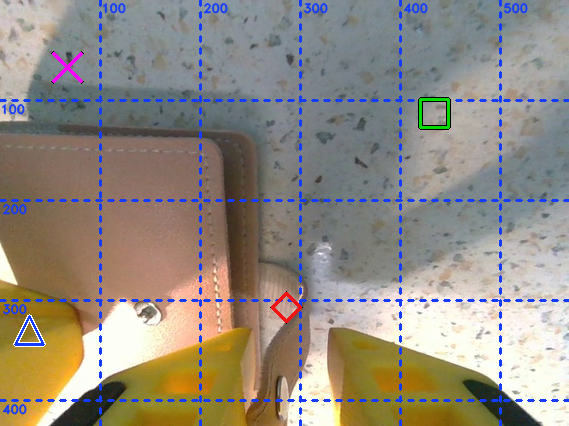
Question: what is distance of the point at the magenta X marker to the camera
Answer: 9.4cm

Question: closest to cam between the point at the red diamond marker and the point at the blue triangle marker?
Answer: the point at the blue triangle marker

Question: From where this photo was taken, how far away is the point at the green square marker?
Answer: 8.6cm

